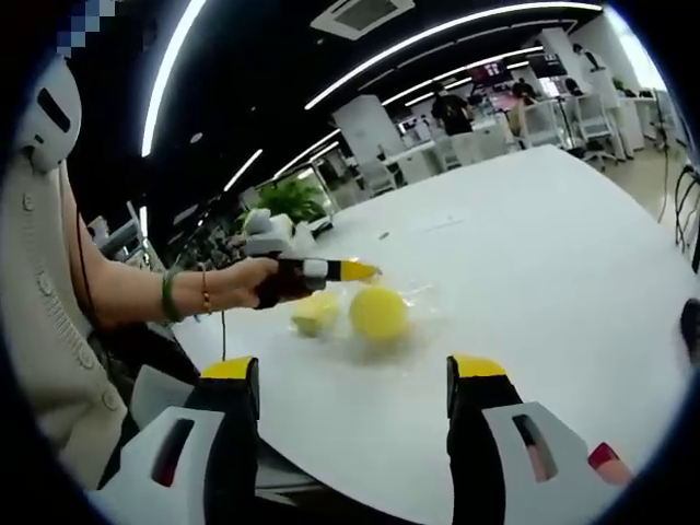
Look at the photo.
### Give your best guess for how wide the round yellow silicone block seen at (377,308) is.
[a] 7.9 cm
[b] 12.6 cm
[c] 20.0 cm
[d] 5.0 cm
a

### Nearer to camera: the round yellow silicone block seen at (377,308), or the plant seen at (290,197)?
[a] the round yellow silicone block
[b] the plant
a

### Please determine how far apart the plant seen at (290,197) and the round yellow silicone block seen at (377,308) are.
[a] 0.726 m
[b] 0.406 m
a

